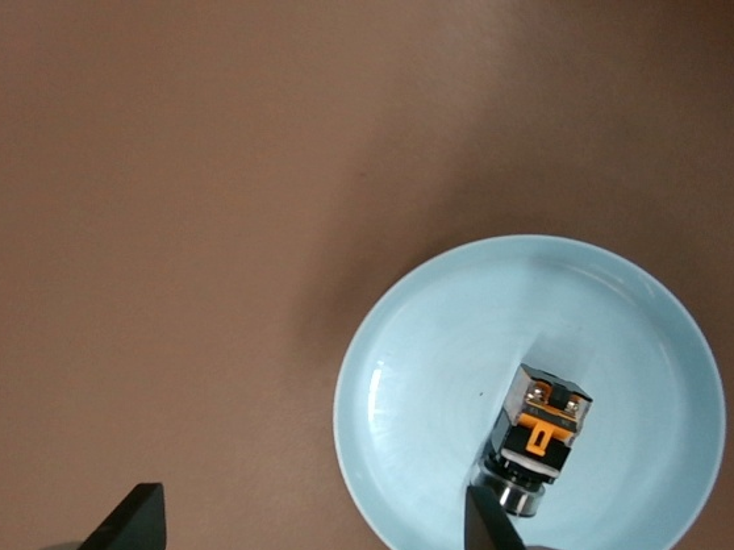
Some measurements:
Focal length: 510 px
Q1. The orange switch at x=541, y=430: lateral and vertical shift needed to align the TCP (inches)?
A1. right 3.9 / up 0.3

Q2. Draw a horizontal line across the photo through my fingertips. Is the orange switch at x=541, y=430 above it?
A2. yes

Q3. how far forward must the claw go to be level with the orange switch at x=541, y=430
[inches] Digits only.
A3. 2.6

